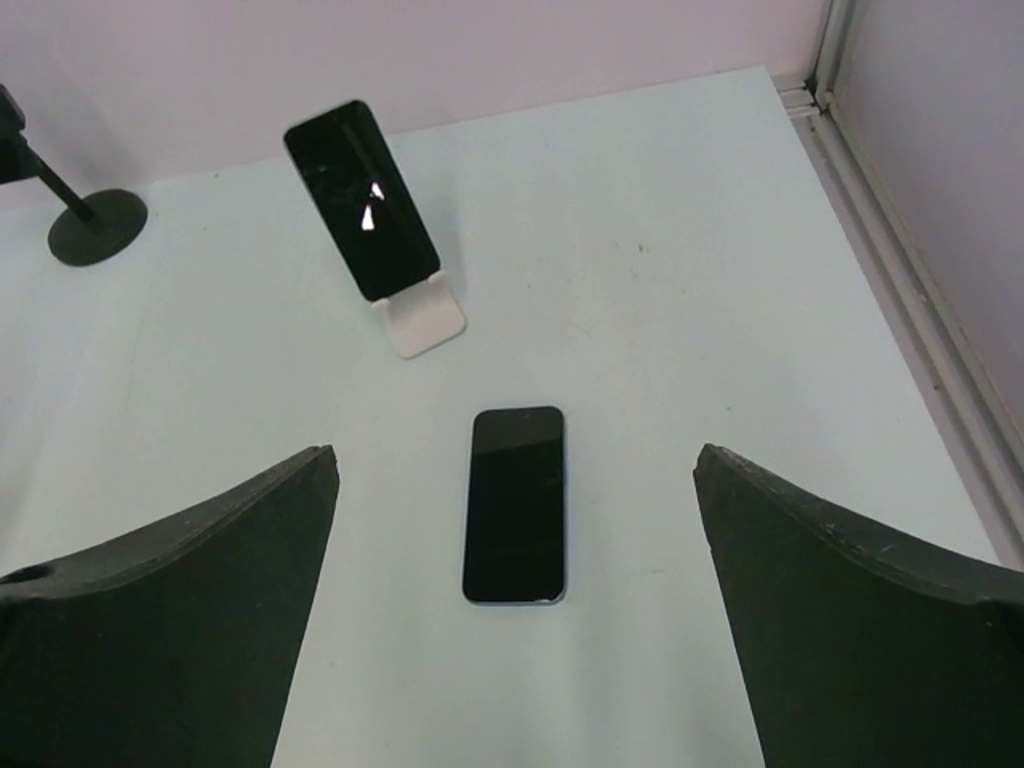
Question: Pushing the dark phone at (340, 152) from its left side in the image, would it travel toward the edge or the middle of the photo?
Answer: The middle

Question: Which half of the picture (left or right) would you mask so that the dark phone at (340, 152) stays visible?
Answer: Right

